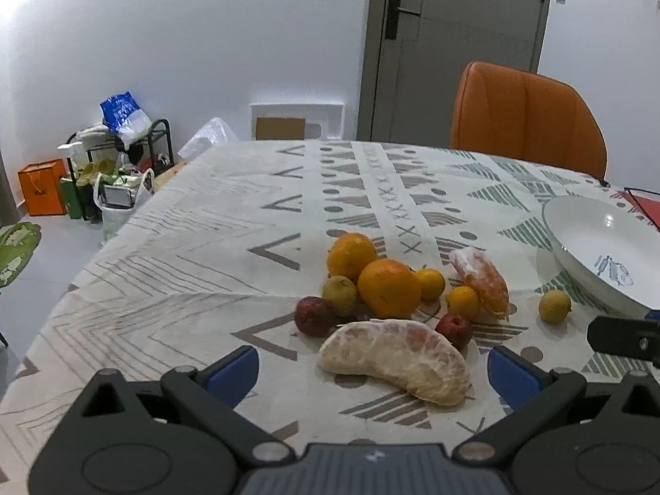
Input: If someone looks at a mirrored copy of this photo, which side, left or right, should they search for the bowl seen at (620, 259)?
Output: left
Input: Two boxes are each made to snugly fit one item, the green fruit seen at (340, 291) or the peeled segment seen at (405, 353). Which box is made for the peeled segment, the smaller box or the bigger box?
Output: the bigger box
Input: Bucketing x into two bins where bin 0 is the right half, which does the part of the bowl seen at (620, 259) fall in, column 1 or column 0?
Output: column 0
